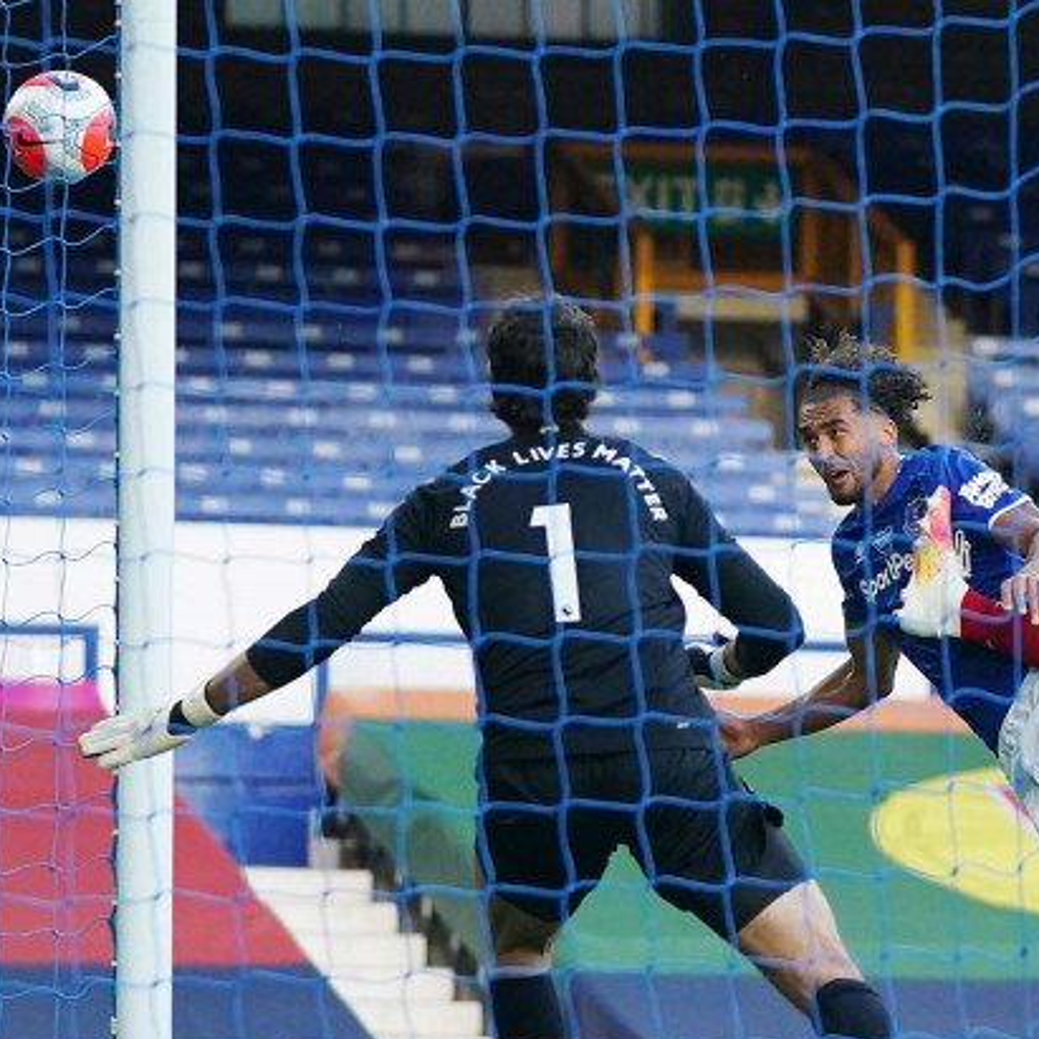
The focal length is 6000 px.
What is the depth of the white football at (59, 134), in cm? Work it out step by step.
Edges: (3, 125), (116, 125)
Physical span: about 27.6 cm
Span in the image = 116 - 3 = 113 px
Depth = focal length * physical span / span in the image = 6000 * 27.6 / 113 = 1465.5 cm
